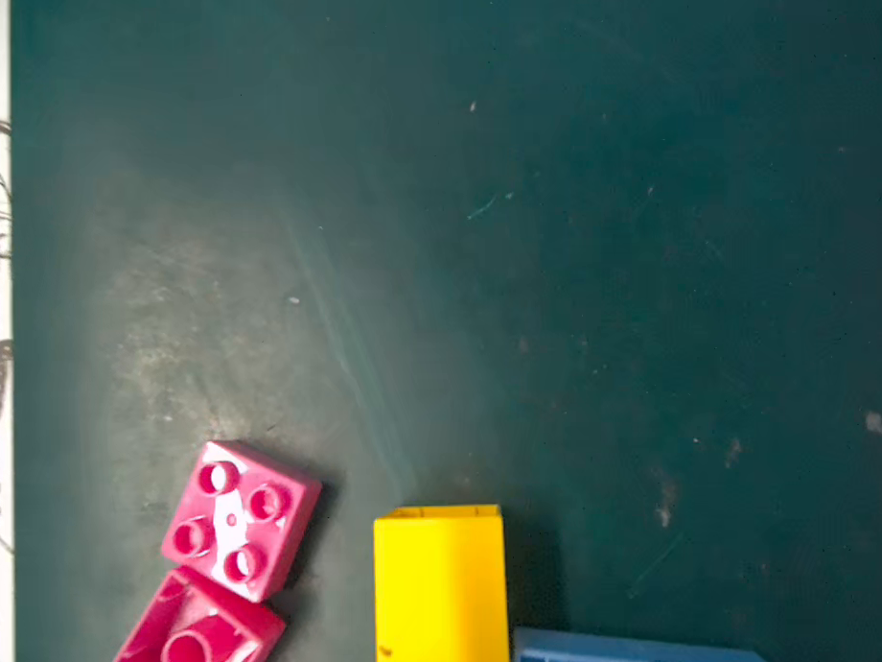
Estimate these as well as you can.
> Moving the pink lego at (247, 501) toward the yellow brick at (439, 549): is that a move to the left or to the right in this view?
right
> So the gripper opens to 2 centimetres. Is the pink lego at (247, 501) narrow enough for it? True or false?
false
